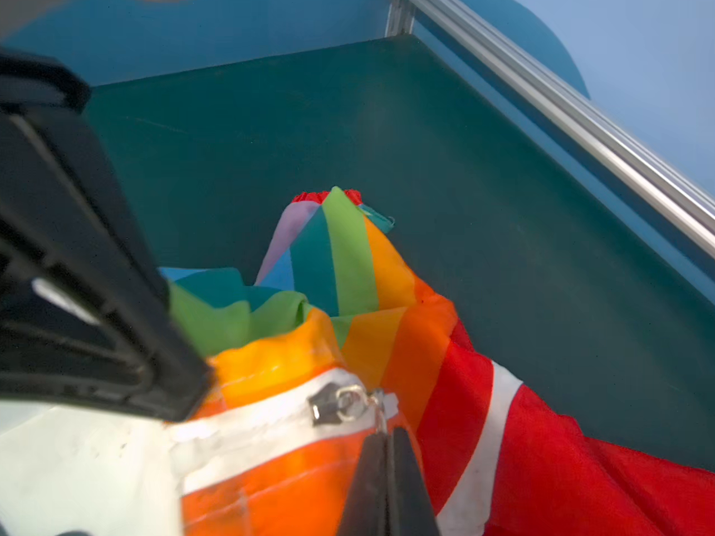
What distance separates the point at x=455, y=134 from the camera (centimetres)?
I'd estimate 49.7 centimetres.
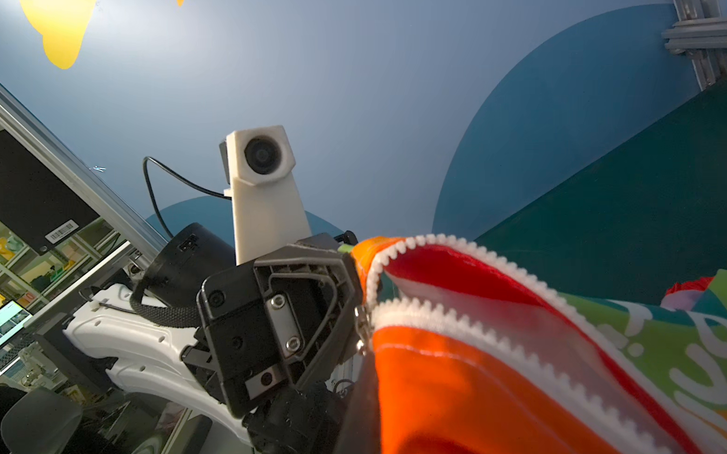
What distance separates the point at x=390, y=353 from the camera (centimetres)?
I'd estimate 8.2 centimetres.
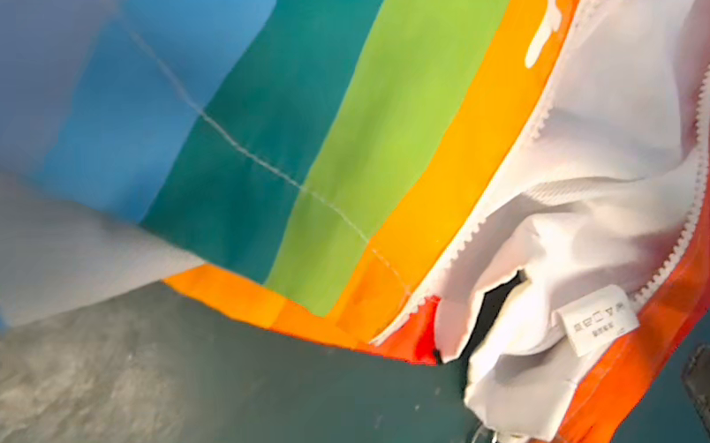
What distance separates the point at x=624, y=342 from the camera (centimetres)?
I'd estimate 26.3 centimetres.
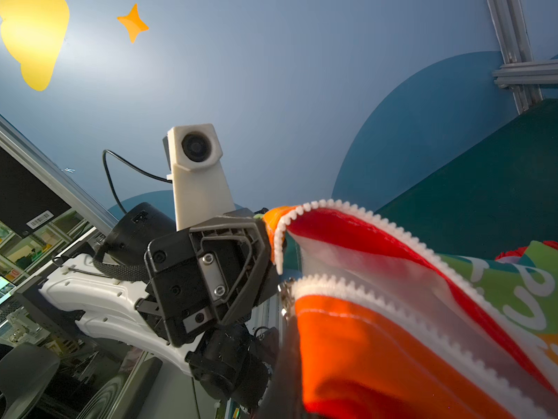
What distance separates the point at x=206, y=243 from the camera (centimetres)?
I'd estimate 15.0 centimetres.
